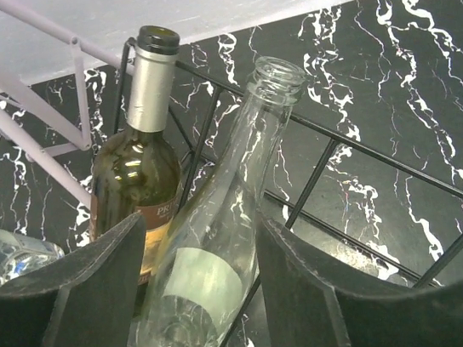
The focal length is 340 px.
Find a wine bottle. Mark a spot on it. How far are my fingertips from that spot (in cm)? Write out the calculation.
Where the fingertips would meet: at (199, 222), depth ≈ 14.9 cm
Wine bottle: at (137, 174), depth ≈ 25.2 cm
Ahead = object depth - fingertip depth = 25.2 - 14.9 = 10.3 cm
Right of the fingertips ≈ -4.8 cm
Down from the fingertips ≈ -2.2 cm
Straight-line distance = √(ahead² + right² + down²) = √(10.3² + (-4.8)² + (-2.2)²) = 11.6 cm
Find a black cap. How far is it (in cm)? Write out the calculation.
Location: (160, 40)
Opposite edges: (138, 36), (178, 43)
Size in pixels = √((178 - 138)² + (43 - 36)²) = 41 px
Real size ≈ 2.6 cm
Depth = focal length · real size / size in pixels = 340 · 2.6 / 41 = 21.6 cm
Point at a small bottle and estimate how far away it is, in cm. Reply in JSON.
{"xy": [203, 274], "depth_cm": 25.7}
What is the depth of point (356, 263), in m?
0.360
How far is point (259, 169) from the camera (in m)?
0.207
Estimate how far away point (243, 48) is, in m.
0.482
